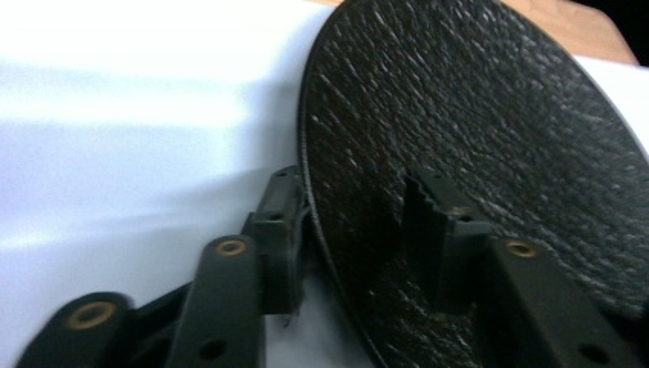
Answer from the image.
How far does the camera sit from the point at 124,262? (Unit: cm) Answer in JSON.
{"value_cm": 8.5}
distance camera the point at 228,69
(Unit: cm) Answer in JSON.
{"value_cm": 11.9}
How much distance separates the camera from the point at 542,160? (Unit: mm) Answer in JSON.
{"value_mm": 164}
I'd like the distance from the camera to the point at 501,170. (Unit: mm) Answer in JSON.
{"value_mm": 145}
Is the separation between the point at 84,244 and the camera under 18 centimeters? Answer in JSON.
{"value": true}
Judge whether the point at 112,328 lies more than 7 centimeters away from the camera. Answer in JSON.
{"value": false}
